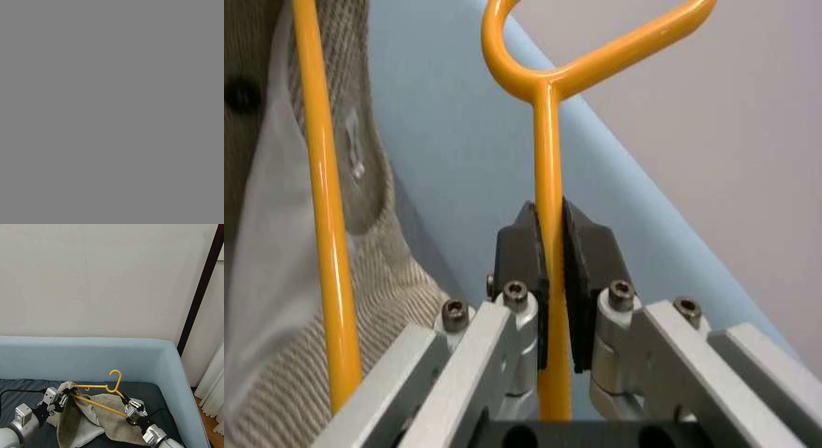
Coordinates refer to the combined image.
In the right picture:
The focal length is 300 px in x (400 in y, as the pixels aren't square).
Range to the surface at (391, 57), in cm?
78.4 centimetres
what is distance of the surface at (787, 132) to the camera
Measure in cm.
52.6 centimetres
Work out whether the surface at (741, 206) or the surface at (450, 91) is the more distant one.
the surface at (450, 91)
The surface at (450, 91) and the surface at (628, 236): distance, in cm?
46.4 centimetres
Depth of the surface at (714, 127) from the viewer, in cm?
57.8 centimetres
